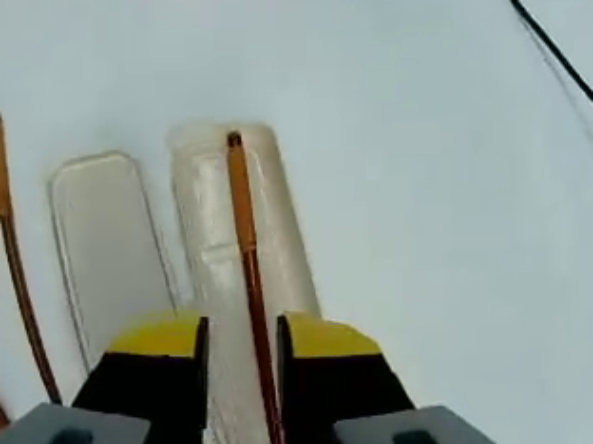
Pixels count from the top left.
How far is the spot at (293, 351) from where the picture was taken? 0.094 metres
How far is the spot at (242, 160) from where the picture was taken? 0.202 metres
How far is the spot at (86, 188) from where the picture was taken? 0.186 metres
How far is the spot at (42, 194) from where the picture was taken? 0.179 metres
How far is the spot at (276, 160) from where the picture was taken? 0.210 metres
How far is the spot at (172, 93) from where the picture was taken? 0.208 metres
